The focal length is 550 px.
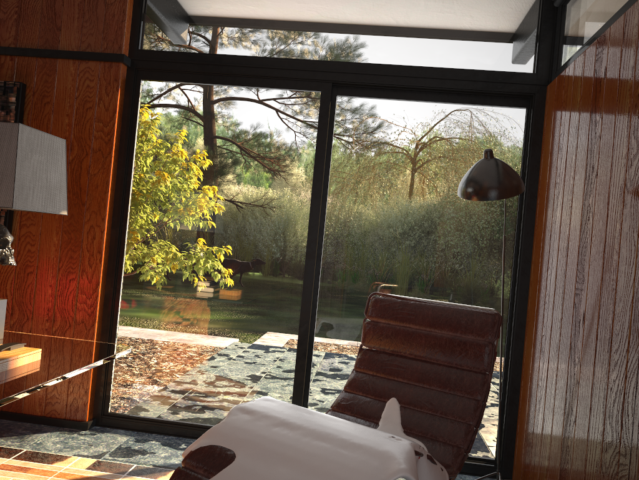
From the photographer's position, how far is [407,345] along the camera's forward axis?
7.50ft

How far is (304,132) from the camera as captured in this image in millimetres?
2898

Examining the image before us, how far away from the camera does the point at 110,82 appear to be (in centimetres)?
292

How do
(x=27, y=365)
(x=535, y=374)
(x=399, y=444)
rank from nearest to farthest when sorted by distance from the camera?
(x=399, y=444), (x=27, y=365), (x=535, y=374)

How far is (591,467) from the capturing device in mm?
1843

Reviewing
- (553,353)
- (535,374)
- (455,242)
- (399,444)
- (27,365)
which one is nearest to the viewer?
(399,444)

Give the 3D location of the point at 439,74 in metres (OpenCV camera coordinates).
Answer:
(0.61, -0.84, 2.82)

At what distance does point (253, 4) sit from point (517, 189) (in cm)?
173

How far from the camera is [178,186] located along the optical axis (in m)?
2.96

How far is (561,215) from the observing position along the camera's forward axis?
2.37 meters

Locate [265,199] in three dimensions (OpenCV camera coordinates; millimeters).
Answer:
(-284, -215, 2910)

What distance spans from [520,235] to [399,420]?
3.99 ft

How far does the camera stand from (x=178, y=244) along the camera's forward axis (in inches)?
116

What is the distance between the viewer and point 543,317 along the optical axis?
98.1 inches

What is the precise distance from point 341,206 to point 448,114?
2.40ft

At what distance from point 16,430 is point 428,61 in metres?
2.80

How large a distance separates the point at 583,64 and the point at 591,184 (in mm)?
558

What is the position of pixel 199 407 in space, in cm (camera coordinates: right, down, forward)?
(-63, 88, 292)

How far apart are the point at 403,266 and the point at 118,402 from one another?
168 cm

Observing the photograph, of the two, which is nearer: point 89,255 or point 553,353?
point 553,353

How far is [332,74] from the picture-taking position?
2871 mm

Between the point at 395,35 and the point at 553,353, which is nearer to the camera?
the point at 553,353

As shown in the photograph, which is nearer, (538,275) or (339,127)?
(538,275)
